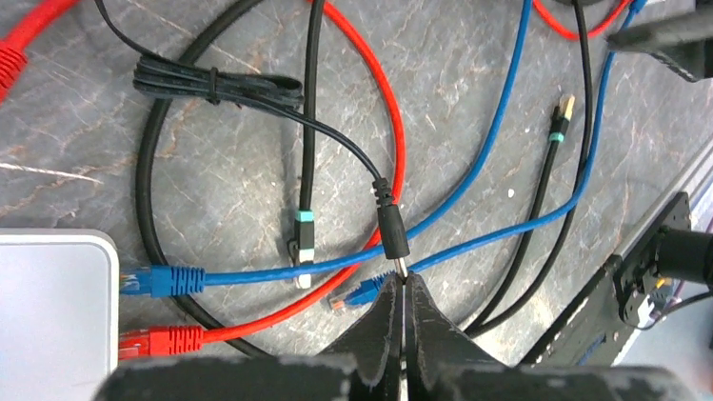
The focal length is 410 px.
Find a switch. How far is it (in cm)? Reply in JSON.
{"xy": [52, 314], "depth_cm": 15.3}
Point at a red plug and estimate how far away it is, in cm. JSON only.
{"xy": [162, 338], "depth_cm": 18.2}
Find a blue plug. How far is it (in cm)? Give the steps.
Location: (162, 279)
Edge pixels: (163, 266), (163, 297)
Apparent span = 297 - 266 = 31 px
True span: about 1.4 cm
Distance from the camera = focal length * true span / apparent span = 410 * 1.4 / 31 = 18.5 cm
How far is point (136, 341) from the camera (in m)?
0.177
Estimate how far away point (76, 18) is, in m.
0.165
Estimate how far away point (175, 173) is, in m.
0.193
